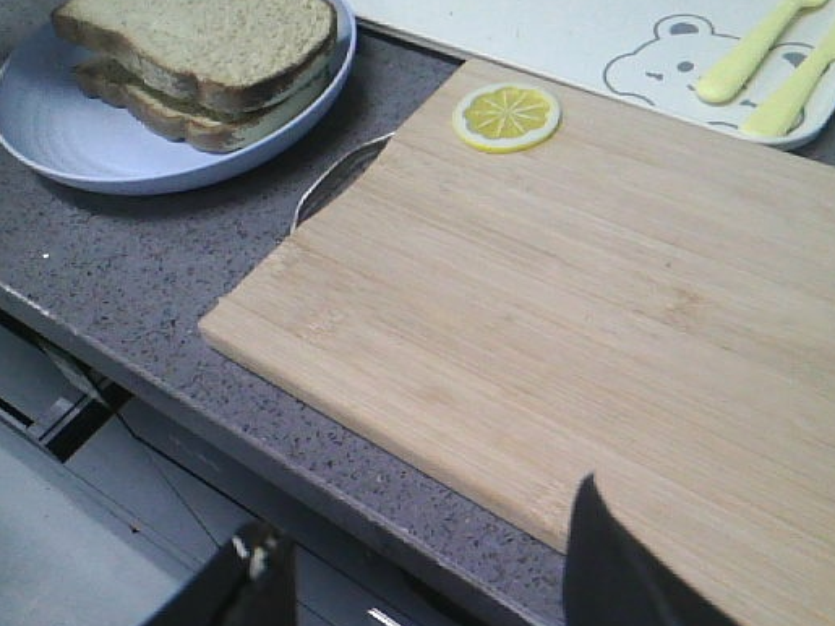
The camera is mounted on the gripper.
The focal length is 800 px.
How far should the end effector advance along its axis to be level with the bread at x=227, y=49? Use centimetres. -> about 38.1 cm
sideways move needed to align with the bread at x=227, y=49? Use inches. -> 4.2 in to the left
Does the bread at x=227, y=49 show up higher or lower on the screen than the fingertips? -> higher
